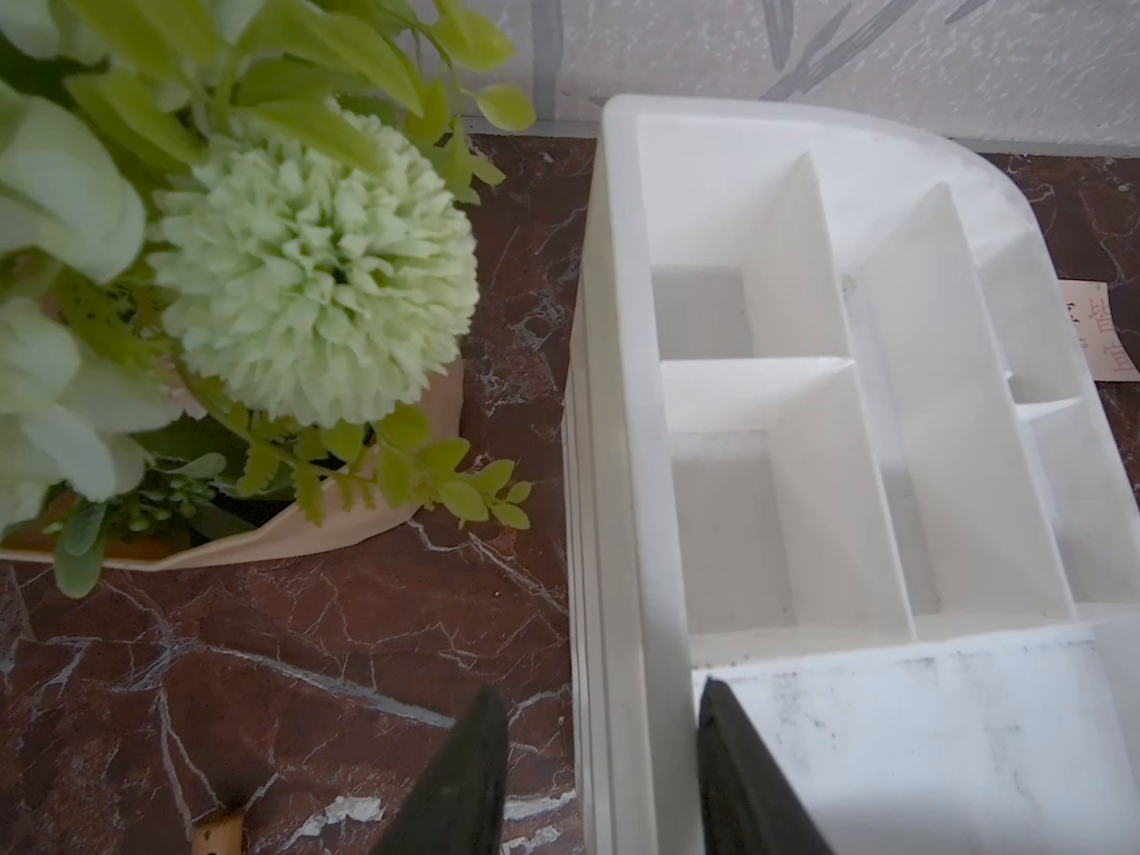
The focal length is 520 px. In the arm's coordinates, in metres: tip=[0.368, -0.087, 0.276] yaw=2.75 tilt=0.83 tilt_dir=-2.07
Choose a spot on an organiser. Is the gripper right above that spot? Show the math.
Organiser: at (614, 355)
Going straight down, the gripper lands at: (555, 643)
Gap right in the picture ≈ 0.003 m
Gap up in the picture ≈ 0.069 m
Picture right, in the arm's axes = (cos(yaw), sin(yaw)) = (cos(2.75), sin(2.75)) = (-0.924, 0.382)
Picture up, in the arm's axes = (-sin(yaw), cos(yaw)) = (-0.382, -0.924)
Move = gap right × picture right + gap up × picture up = 0.003 × (-0.924, 0.382) + 0.069 × (-0.382, -0.924) = (-0.029, -0.063) m
Goal = tip + move = (0.368, -0.087) + (-0.029, -0.063) = (0.339, -0.150) m
Length of the move = √((-0.029)² + (-0.063)²) = 0.069 m
Lined up (within 0.02 m)? 0.069 ≥ 0.02, so no
